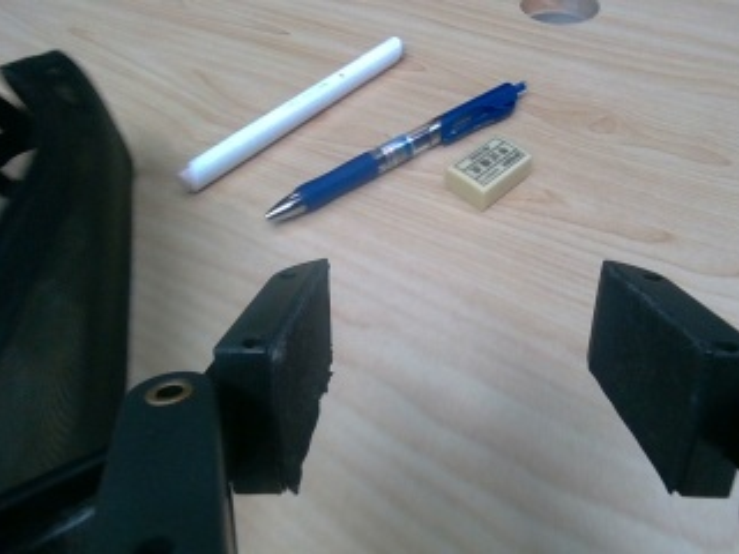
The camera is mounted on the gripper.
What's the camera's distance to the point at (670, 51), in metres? The depth is 0.270 metres.
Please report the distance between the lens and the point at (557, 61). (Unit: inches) That's 10.9 inches.
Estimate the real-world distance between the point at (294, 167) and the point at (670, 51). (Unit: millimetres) I get 222 millimetres.
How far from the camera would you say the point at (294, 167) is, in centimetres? The camera is 24.6 centimetres from the point at (294, 167).
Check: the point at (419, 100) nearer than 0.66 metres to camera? yep
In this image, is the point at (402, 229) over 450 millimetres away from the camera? nope
